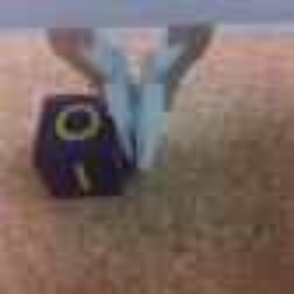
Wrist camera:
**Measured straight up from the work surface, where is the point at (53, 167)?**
~2.8 centimetres

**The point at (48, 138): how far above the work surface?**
~3.7 centimetres

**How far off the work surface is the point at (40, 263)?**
~0.0 centimetres

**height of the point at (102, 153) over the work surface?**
~2.8 centimetres

